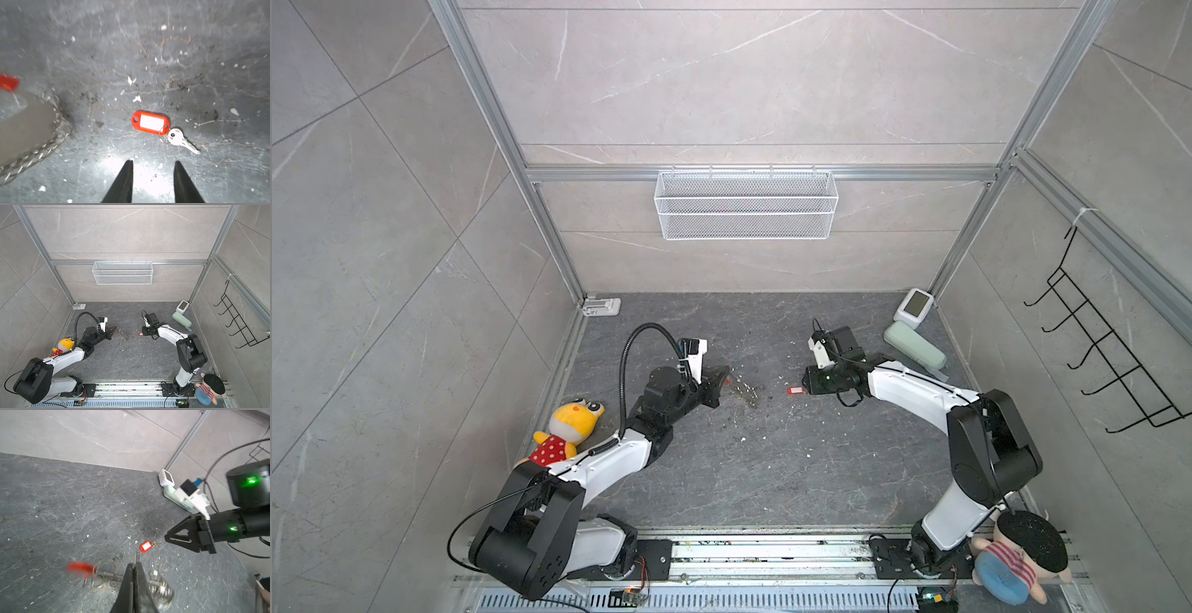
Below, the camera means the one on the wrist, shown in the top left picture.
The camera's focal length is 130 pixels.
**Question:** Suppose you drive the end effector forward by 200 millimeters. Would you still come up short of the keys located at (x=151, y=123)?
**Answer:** No

